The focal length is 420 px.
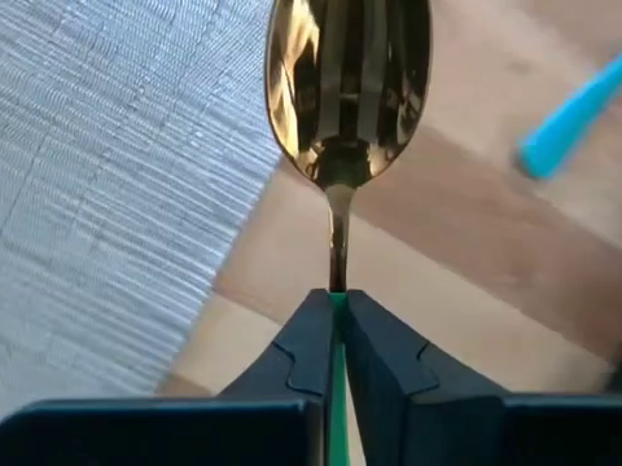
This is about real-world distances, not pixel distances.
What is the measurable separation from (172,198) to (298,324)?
0.091 meters

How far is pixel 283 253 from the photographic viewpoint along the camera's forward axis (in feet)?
0.524

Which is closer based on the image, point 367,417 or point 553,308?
point 367,417

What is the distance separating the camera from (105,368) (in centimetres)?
15.7

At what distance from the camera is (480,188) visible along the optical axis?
16.5cm

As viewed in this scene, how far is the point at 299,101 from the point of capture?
0.288ft

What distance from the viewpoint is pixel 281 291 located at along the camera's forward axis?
0.161 m

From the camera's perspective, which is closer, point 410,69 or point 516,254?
point 410,69

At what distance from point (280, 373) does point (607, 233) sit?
0.550ft

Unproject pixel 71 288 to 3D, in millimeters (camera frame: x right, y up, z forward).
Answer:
(-89, -20, 153)

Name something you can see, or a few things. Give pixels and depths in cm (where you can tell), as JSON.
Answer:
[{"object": "gold spoon", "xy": [349, 78], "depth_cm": 8.5}, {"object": "green handle", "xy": [336, 376]}, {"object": "light-blue handle", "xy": [605, 89], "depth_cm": 16.6}]

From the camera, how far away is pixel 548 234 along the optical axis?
0.559 ft

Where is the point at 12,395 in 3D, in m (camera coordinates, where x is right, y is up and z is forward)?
(-0.113, -0.061, 0.154)

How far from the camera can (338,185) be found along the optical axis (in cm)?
9.6

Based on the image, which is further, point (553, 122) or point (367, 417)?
point (553, 122)

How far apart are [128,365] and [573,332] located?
180 millimetres

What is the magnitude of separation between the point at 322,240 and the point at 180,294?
0.188ft

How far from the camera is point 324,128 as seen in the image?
0.089 metres
